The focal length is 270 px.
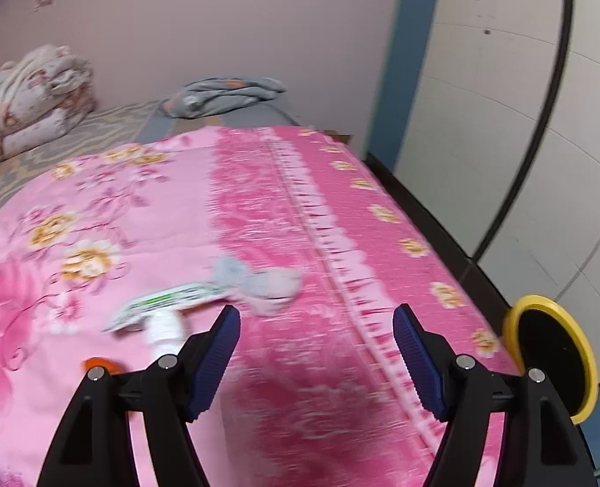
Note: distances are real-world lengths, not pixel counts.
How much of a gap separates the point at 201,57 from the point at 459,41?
4.332ft

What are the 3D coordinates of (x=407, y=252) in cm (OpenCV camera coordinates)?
(15.0, 1.3, 35.3)

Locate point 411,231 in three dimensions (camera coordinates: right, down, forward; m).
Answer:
(0.178, -0.018, 0.404)

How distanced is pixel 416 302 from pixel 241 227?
0.24 metres

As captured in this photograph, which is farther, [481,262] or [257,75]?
[257,75]

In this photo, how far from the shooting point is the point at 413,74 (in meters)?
1.14

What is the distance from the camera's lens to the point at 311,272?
11.86 inches

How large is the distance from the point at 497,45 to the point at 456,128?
0.45 m

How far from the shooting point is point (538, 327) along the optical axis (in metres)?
0.34

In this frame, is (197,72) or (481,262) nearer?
(481,262)

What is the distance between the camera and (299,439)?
0.16 meters

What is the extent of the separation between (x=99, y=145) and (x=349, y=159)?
0.84 m

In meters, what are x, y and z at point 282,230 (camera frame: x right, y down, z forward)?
(-0.023, -0.017, 0.353)

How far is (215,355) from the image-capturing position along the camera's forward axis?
3.40 inches

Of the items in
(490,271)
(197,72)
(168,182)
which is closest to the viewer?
(168,182)

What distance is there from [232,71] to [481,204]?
1.43 metres

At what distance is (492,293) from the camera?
2.811 feet

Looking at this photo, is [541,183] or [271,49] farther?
[271,49]

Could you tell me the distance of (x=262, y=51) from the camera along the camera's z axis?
1.21 m

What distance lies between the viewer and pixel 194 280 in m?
0.27

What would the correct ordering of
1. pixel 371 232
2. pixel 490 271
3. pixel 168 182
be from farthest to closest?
pixel 490 271, pixel 168 182, pixel 371 232

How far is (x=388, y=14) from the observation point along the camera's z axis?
1.12 meters

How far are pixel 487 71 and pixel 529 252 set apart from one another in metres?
0.73
